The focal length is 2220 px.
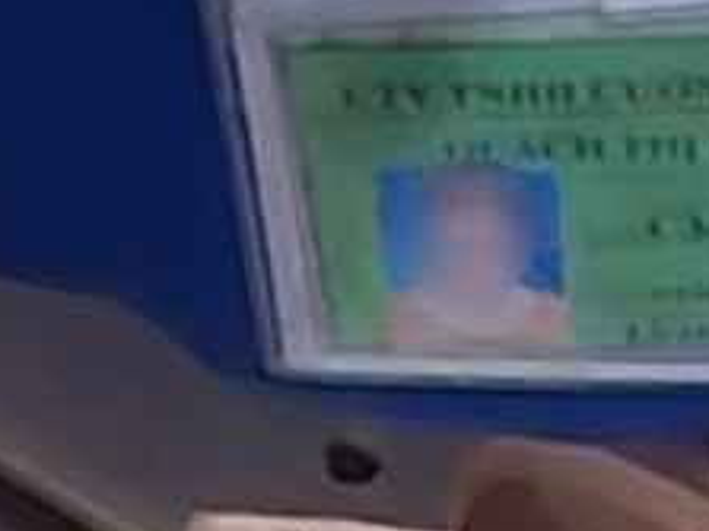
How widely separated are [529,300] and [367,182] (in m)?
0.028

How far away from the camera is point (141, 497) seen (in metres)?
0.381

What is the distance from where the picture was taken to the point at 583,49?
0.265m

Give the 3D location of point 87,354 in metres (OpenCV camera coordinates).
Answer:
(-0.047, 0.016, 0.395)

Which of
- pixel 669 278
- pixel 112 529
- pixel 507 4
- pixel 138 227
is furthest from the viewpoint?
pixel 112 529

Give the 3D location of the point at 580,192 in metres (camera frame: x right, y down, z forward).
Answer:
(0.028, -0.009, 0.279)

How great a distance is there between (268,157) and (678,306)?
5.7 centimetres

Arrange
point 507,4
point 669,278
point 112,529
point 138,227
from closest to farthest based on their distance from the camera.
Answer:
point 507,4 < point 669,278 < point 138,227 < point 112,529

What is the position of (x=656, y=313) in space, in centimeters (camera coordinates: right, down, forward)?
(4.0, 0.6, 29.1)

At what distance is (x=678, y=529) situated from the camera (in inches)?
15.20

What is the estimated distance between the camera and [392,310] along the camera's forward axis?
0.295m

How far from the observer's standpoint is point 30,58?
11.65 inches

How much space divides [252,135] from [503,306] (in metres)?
0.041

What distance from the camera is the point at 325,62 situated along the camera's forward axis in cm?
27.2

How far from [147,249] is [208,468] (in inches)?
2.82

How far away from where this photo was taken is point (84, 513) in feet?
1.258

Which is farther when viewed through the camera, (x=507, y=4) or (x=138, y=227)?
(x=138, y=227)

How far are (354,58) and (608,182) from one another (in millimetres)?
36

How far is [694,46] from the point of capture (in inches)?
10.39

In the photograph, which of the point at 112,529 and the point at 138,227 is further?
the point at 112,529

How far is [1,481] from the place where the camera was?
0.391 meters

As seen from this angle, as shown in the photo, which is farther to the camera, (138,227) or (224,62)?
(138,227)

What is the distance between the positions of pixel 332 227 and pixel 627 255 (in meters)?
0.038
